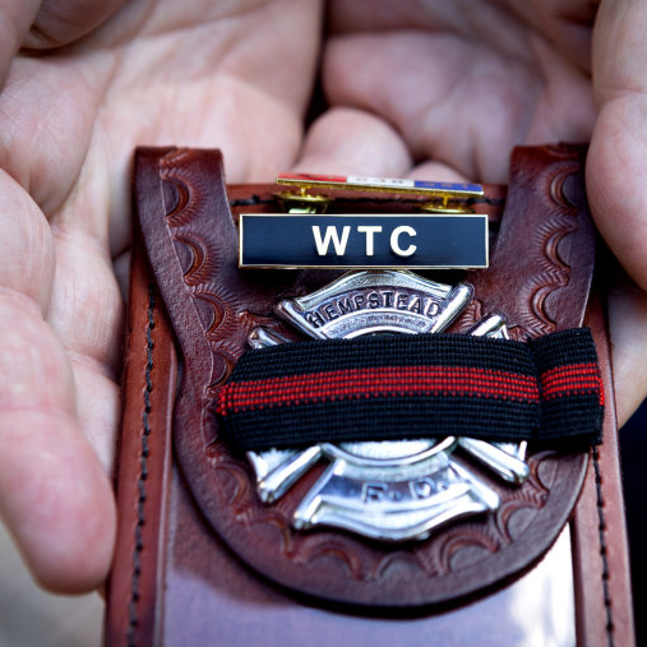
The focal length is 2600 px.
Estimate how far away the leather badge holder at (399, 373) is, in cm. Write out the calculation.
Edges: (121, 416), (614, 416)
Actual size ≈ 7.4 cm
Apparent size = 614 - 121 = 493 px
Distance = focal length * actual size / apparent size = 2600 * 7.4 / 493 = 39.0 cm
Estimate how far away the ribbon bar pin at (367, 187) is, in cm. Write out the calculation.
Edges: (276, 181), (484, 192)
Actual size ≈ 3.2 cm
Apparent size = sqrt((484 - 276)^2 + (192 - 181)^2) = 208 px
Distance = focal length * actual size / apparent size = 2600 * 3.2 / 208 = 40.0 cm
